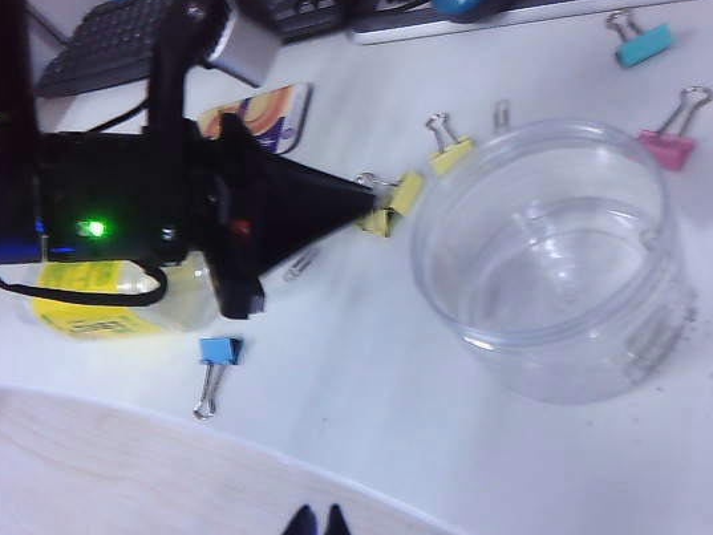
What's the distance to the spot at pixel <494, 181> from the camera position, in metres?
0.269 metres.
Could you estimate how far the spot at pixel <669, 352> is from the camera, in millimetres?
239 millimetres.
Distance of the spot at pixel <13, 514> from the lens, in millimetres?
481 millimetres.
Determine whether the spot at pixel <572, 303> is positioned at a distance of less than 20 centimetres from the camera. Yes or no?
No.
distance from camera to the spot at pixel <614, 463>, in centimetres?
22.9 centimetres.
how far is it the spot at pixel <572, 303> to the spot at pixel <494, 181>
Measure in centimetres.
6.6 centimetres.
